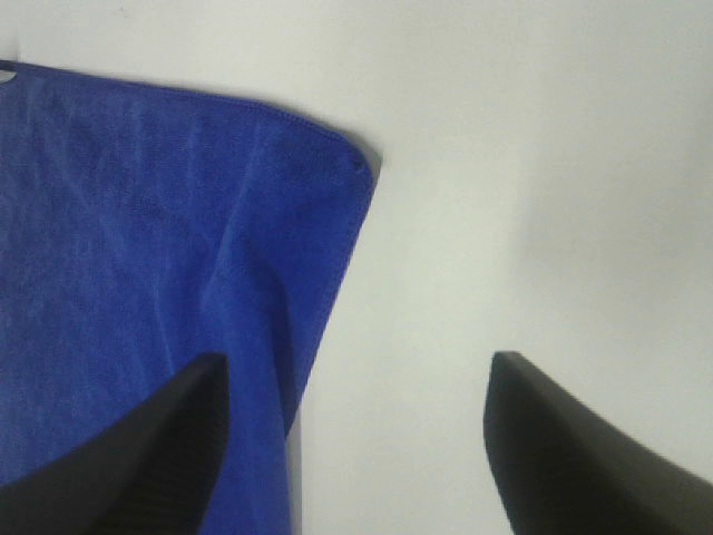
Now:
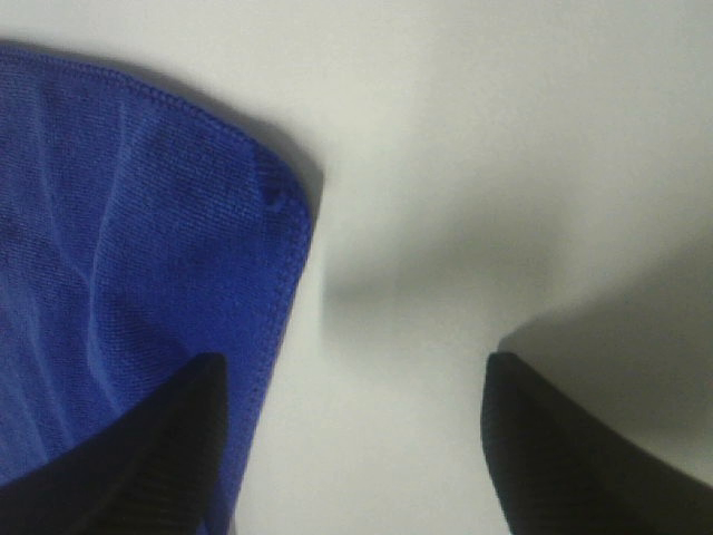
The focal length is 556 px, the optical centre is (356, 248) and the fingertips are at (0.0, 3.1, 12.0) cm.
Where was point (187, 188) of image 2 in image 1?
[300, 169]
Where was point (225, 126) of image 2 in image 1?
[327, 131]
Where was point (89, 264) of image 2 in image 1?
[215, 228]
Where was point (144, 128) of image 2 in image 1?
[273, 136]
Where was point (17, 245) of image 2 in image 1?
[160, 221]
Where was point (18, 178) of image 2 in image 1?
[166, 175]
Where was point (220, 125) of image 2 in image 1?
[324, 131]
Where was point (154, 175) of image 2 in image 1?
[279, 162]
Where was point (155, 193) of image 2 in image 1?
[278, 173]
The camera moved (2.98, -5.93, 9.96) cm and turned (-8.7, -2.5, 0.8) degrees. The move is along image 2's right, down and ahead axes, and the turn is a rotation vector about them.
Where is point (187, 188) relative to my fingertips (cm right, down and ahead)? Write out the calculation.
Same point in image 1: (300, 169)
Lens distortion: small
With the camera's turn undone = (300, 169) rotated by (8.7, 2.5, -0.8) degrees = (321, 81)
Parallax in x = 321 - 187 = 134 px
Pixels from centre = 321 - 356 = -35 px
Depth = (focal length * move right - pixels from centre * move ahead) / parallax = (556 * 2.98 - (-35) * 9.96) / 134 = (1656.88 - (-348.6)) / 134 = 2005.48 / 134 = 15.0 cm
Right of the camera = (x - centre x) * depth / focal length = (187 - 356) * 15.0 / 556 = -4.6 cm
Down from the camera = (y - centre y) * depth / focal length = (188 - 248) * 15.0 / 556 = -1.6 cm
From the fingertips = (right, down, depth) - fingertips = (-4.6, -1.6, 15.0) - (0.0, 3.1, 12.0) = (-4.6, -4.7, 3.0) cm
Would closing now pinch that exact spot? no
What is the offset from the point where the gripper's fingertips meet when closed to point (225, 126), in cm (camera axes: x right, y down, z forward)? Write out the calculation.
Same point in image 1: (327, 131)
Lens distortion: small
With the camera's turn undone = (327, 131) rotated by (8.7, 2.5, -0.8) degrees = (348, 40)
Parallax in x = 348 - 225 = 123 px
Pixels from centre = 348 - 356 = -8 px
Depth = (focal length * move right - pixels from centre * move ahead) / parallax = (556 * 2.98 - (-8) * 9.96) / 123 = (1656.88 - (-79.68)) / 123 = 1736.56 / 123 = 14.1 cm
Right of the camera = (x - centre x) * depth / focal length = (225 - 356) * 14.1 / 556 = -3.3 cm
Down from the camera = (y - centre y) * depth / focal length = (126 - 248) * 14.1 / 556 = -3.1 cm
From the fingertips = (right, down, depth) - fingertips = (-3.3, -3.1, 14.1) - (0.0, 3.1, 12.0) = (-3.3, -6.2, 2.1) cm
Would closing now pinch that exact spot? no
